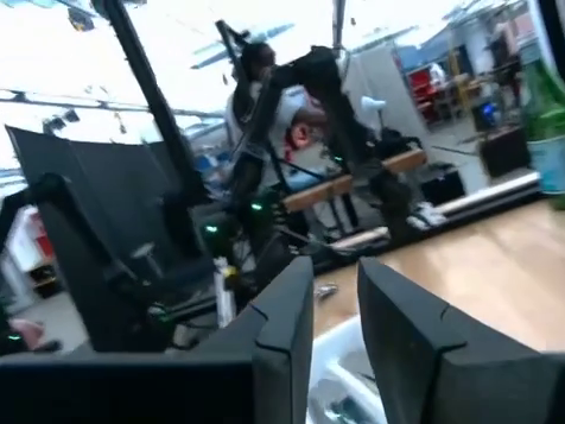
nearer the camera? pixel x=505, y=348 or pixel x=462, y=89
pixel x=505, y=348
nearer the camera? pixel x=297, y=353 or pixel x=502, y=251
pixel x=297, y=353
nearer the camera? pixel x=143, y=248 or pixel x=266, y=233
pixel x=266, y=233
